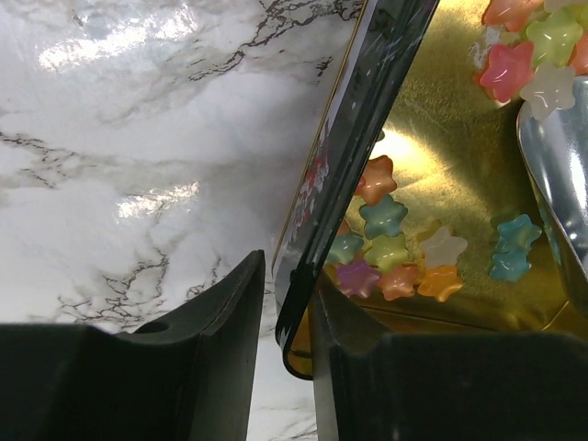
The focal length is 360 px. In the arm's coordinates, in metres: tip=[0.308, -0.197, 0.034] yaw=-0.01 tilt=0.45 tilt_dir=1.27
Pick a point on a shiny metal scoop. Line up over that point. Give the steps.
Shiny metal scoop: pixel (554, 142)
Where the gripper would land: (281, 270)
Gap right in the picture ≈ 0.104 m
Gap up in the picture ≈ 0.051 m
Picture right, in the arm's axes = (cos(yaw), sin(yaw)) = (cos(-0.01), sin(-0.01)) = (1.000, -0.010)
Picture up, in the arm's axes = (-sin(yaw), cos(yaw)) = (0.010, 1.000)
Move = gap right · picture right + gap up · picture up = 0.104 · (1.000, -0.010) + 0.051 · (0.010, 1.000) = (0.105, 0.050) m
New position = tip + move = (0.308, -0.197) + (0.105, 0.050) = (0.413, -0.147) m
Length of the move = √(0.105² + 0.050²) = 0.116 m
Already lined up (within 0.02 m)? 0.116 ≥ 0.02, so no
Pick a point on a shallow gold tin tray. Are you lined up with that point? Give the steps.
Shallow gold tin tray: pixel (450, 140)
Where the gripper would land: (281, 270)
Gap right in the picture ≈ 0.068 m
Gap up in the picture ≈ 0.051 m
Picture right, in the arm's axes = (cos(yaw), sin(yaw)) = (cos(-0.01), sin(-0.01)) = (1.000, -0.010)
Picture up, in the arm's axes = (-sin(yaw), cos(yaw)) = (0.010, 1.000)
Move = gap right · picture right + gap up · picture up = 0.068 · (1.000, -0.010) + 0.051 · (0.010, 1.000) = (0.069, 0.050) m
New position = tip + move = (0.308, -0.197) + (0.069, 0.050) = (0.377, -0.147) m
Length of the move = √(0.069² + 0.050²) = 0.085 m
Lined up (within 0.02 m)? 0.085 ≥ 0.02, so no
